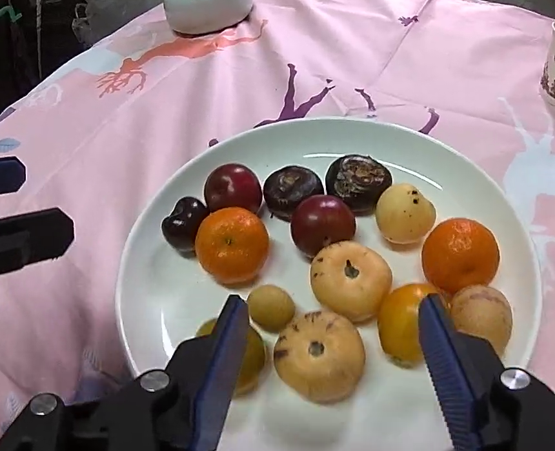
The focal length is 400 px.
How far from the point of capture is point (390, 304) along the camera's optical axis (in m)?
0.194

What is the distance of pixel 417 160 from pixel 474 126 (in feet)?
0.340

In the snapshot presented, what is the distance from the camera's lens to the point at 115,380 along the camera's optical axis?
0.220 metres

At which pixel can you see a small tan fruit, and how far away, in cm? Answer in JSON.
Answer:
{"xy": [272, 308], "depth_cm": 21.2}

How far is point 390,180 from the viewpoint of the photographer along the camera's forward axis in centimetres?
26.6

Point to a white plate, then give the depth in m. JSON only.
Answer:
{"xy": [161, 299], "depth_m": 0.242}

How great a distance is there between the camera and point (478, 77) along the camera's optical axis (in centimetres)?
38.1

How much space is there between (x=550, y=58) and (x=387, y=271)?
1.035ft

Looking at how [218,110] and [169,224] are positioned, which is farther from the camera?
[218,110]

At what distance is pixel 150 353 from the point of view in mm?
208

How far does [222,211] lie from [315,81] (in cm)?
22.5

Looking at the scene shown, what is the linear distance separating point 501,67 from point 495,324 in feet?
1.192

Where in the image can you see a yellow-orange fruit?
[252, 357]

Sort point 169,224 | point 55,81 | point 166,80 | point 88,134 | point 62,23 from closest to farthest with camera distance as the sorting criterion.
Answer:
1. point 169,224
2. point 88,134
3. point 166,80
4. point 55,81
5. point 62,23

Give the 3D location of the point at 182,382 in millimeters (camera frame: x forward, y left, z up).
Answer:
(84, 23, -36)

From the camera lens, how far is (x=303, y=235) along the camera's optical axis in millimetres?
236

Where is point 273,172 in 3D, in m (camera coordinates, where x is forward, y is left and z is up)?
(0.302, 0.003, 0.040)

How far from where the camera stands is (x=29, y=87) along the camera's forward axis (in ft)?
5.248

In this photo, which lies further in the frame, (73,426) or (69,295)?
(69,295)

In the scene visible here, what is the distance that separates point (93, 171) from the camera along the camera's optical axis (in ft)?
1.155
